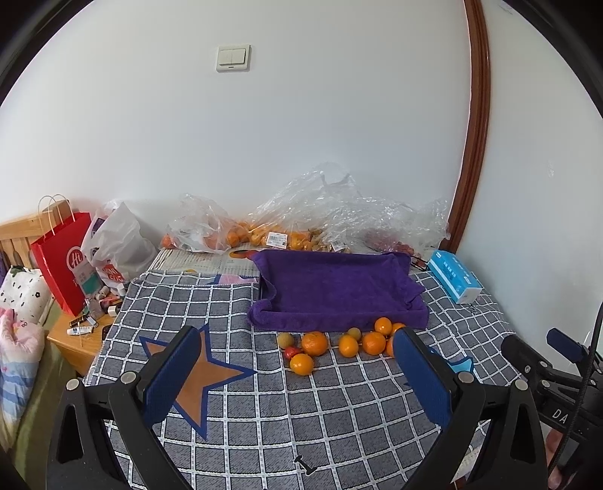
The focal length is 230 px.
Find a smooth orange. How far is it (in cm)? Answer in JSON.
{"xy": [315, 344], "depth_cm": 33.3}
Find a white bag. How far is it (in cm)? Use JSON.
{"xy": [114, 245], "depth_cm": 47.7}
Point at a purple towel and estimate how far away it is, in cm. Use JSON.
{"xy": [321, 291], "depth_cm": 47.3}
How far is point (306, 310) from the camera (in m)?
0.423
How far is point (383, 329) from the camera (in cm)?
36.8
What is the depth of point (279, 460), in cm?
19.7
